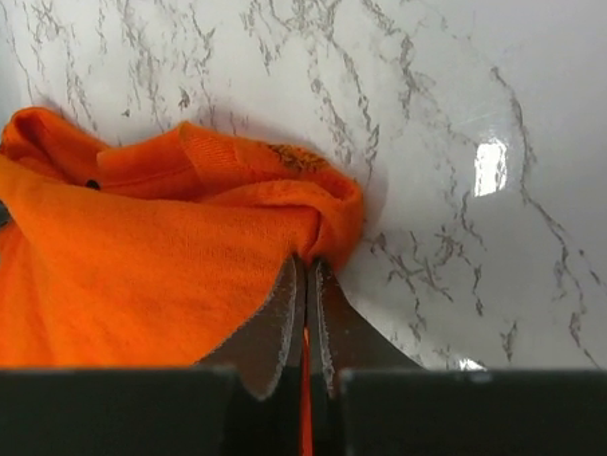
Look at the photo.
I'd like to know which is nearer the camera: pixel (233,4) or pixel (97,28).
Pixel (233,4)
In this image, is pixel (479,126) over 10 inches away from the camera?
No
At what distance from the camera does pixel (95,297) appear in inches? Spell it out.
Eight inches
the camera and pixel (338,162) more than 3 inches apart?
Yes
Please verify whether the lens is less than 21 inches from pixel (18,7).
Yes
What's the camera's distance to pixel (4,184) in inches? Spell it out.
Nine inches
